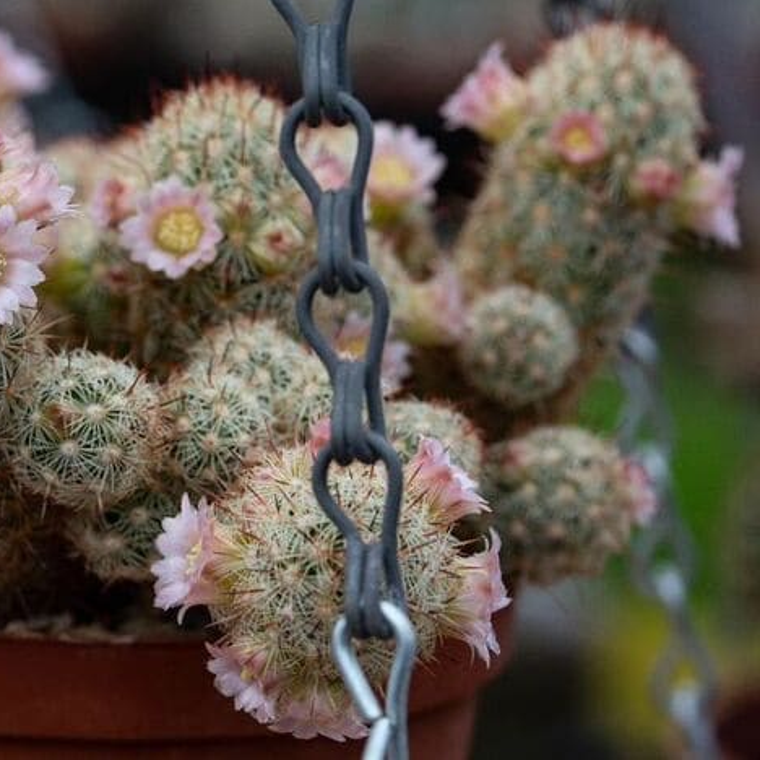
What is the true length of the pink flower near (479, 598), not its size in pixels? 16 millimeters
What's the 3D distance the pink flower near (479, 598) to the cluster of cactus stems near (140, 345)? 79 millimeters
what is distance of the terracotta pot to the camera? 361 millimeters
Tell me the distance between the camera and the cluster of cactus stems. 386 millimeters
